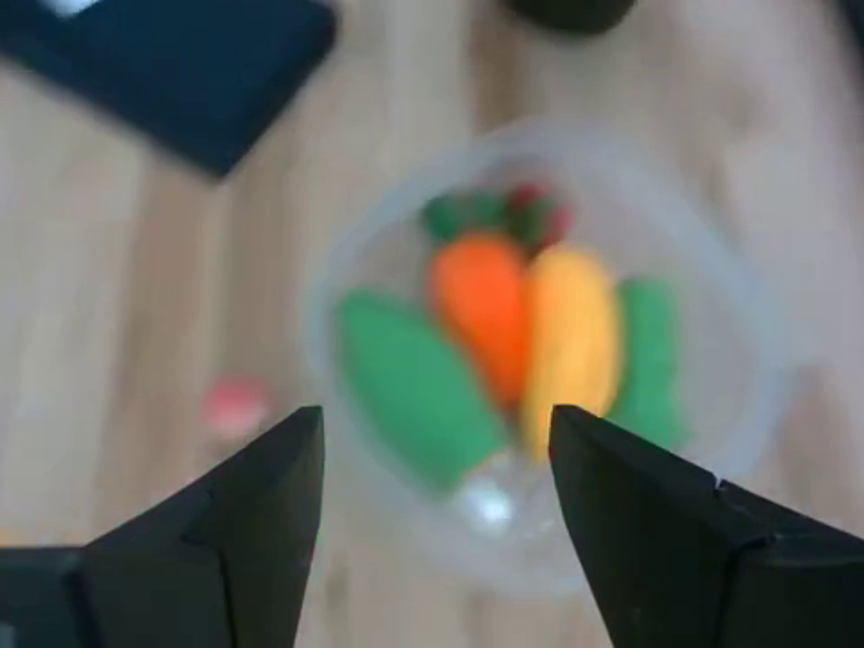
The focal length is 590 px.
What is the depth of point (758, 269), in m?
0.290
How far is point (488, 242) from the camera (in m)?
0.242
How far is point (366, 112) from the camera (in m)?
0.319
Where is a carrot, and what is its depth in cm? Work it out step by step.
Pixel: (479, 263)
Endpoints: (475, 232), (482, 380)
Apparent size = sqrt((482 - 475)^2 + (380 - 232)^2) = 148 px
True size: about 6.1 cm
Depth = focal length * true size / apparent size = 590 * 6.1 / 148 = 24.3 cm
